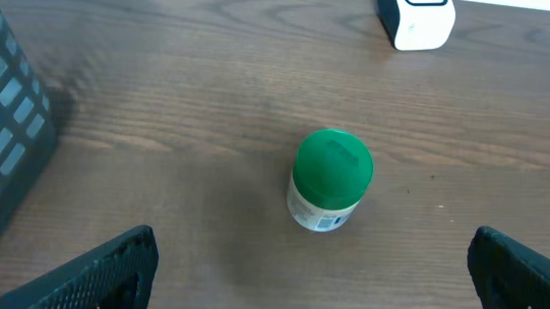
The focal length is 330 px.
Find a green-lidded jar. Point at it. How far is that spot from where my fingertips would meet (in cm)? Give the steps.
Where the fingertips would meet: at (307, 245), depth ≈ 9.5 cm
Green-lidded jar: at (331, 175), depth ≈ 26.6 cm
Ahead = object depth − fingertip depth = 26.6 − 9.5 = 17.1 cm
Right of the fingertips ≈ 1.8 cm
Down from the fingertips ≈ 0.4 cm
Total distance = √(ahead² + right² + down²) = √(17.1² + 1.8² + 0.4²) = 17.2 cm
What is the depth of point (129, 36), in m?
0.44
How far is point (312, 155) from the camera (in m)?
0.27
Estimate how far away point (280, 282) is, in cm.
29.3
